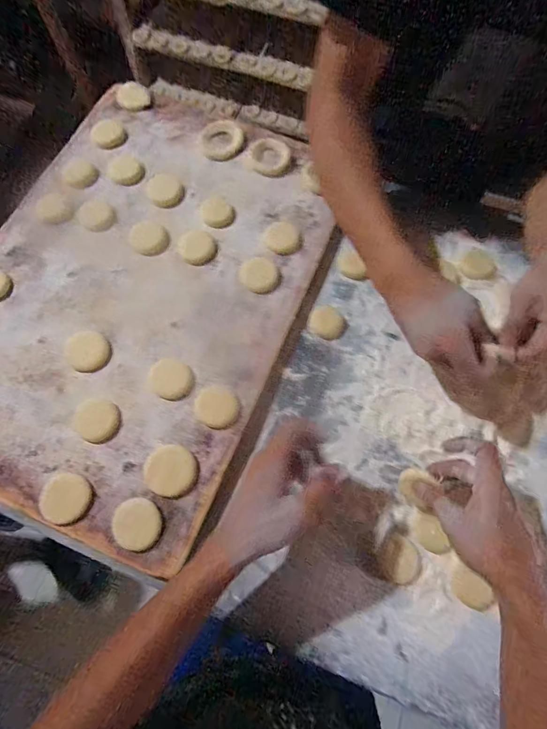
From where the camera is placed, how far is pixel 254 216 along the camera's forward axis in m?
0.511

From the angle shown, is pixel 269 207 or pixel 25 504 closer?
pixel 25 504

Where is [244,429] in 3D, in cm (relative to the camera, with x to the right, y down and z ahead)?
(-3.5, 7.7, 42.0)

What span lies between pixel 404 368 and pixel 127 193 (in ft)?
1.522

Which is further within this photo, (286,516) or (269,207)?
(269,207)

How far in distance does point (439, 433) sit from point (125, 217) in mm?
511

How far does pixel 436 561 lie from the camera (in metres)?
0.387

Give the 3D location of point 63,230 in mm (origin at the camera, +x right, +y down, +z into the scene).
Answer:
(-293, -187, 489)

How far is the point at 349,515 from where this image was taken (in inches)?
16.00

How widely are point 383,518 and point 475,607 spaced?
0.400 feet

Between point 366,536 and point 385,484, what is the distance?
0.205 ft

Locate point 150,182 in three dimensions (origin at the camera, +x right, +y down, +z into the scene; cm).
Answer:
(-18.3, -27.1, 52.2)

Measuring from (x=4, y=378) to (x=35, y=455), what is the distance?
10.3 cm

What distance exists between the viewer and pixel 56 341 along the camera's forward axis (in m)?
0.450

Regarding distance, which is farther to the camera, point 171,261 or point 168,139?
point 168,139

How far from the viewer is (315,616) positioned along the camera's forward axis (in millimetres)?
372

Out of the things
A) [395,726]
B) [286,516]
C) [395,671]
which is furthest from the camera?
[395,726]

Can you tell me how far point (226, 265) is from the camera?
1.603 feet

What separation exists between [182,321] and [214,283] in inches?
2.72

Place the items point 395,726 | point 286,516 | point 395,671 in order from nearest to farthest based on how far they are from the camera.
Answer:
1. point 286,516
2. point 395,671
3. point 395,726

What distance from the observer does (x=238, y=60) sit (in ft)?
4.285

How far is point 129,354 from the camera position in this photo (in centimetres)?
43.9

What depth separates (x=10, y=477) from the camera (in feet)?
1.278
